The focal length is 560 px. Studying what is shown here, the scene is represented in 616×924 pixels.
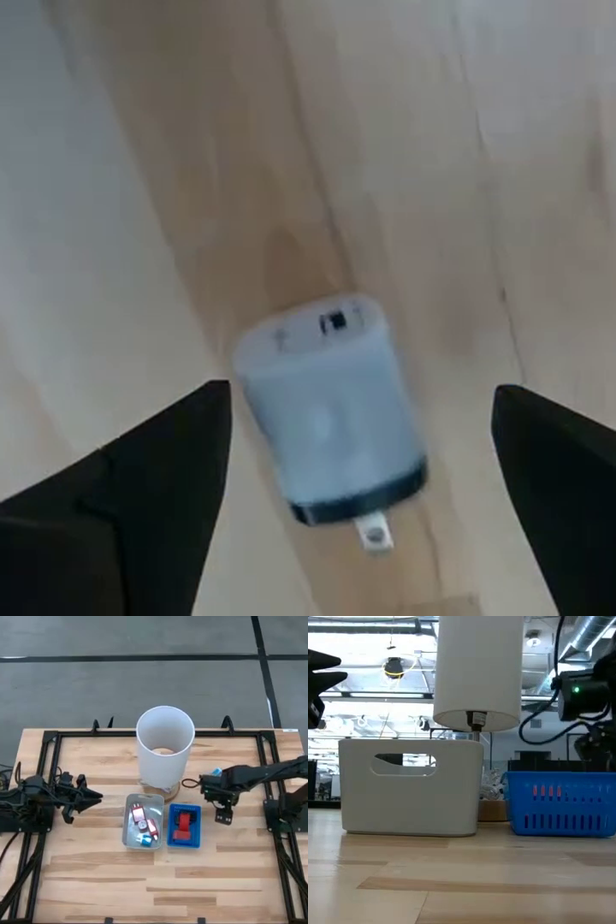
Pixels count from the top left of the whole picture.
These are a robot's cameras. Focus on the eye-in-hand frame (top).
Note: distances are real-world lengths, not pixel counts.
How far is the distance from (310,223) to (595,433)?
0.211 feet

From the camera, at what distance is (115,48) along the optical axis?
10.4 centimetres

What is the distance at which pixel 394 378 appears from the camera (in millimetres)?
98

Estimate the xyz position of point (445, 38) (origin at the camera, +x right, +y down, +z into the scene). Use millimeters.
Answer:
(25, -49, 100)

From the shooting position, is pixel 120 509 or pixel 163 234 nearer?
pixel 120 509

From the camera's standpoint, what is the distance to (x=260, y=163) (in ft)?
0.36

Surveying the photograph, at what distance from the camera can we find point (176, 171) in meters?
0.11

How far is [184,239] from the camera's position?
0.382 ft

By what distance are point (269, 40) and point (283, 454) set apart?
7.6 cm

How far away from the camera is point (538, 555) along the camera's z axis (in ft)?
0.29

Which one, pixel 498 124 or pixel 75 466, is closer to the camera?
pixel 75 466

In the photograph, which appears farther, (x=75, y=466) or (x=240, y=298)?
(x=240, y=298)

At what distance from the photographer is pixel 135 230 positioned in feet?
0.38

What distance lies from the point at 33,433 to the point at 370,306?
89 millimetres

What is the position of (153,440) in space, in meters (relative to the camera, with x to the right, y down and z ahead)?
(-0.022, 0.019, 0.078)

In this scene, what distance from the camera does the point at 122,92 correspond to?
0.11 meters

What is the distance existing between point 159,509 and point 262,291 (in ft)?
0.19
